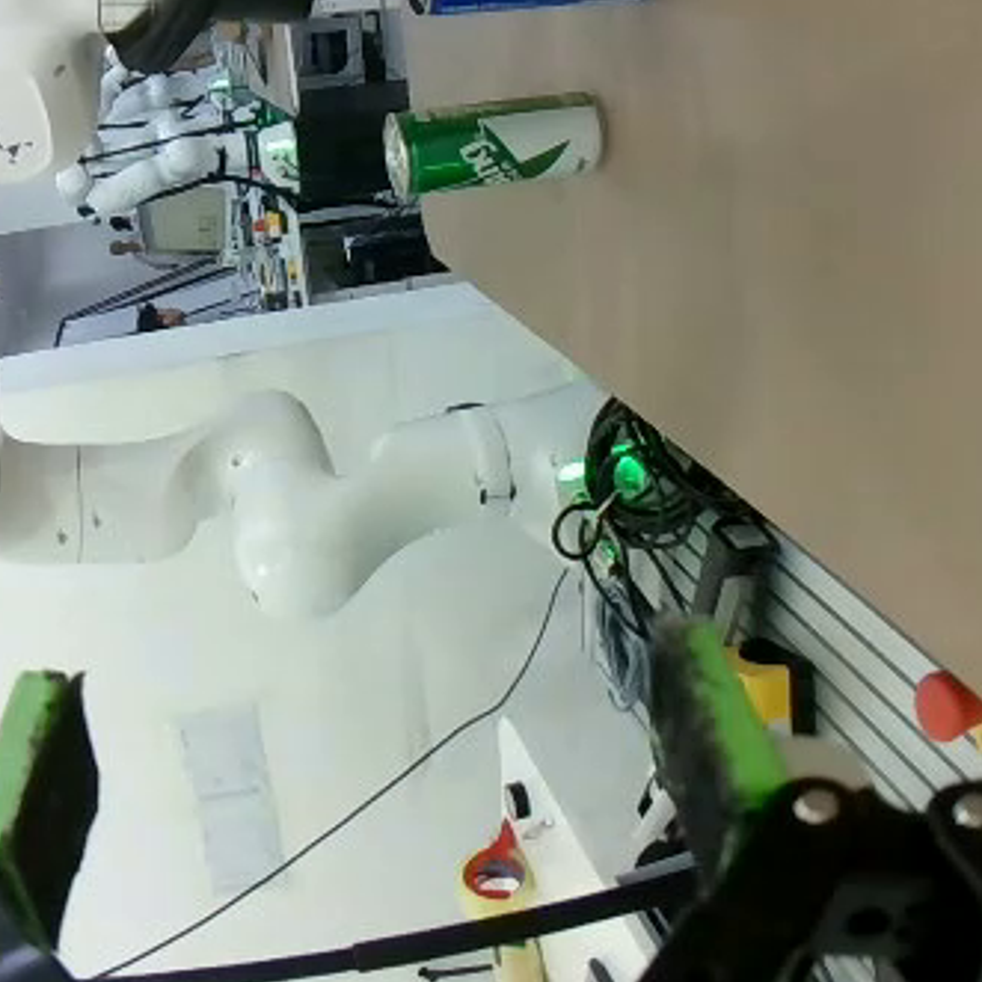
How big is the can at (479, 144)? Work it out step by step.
Physical size ≈ 13.5 cm
Opposite edges: (388, 157), (599, 129)
Size in the image = √((599 - 388)² + (157 - 129)²) = 213 px
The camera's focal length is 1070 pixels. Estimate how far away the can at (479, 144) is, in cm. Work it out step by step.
Distance from the camera = focal length × physical size / size in the image = 1070 × 13.5 / 213 = 67.8 cm
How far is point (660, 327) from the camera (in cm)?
63.6
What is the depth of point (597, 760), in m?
1.12
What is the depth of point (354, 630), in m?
2.19
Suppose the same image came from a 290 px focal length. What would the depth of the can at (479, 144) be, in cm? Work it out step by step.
Distance from the camera = focal length × physical size / size in the image = 290 × 13.5 / 213 = 18.4 cm
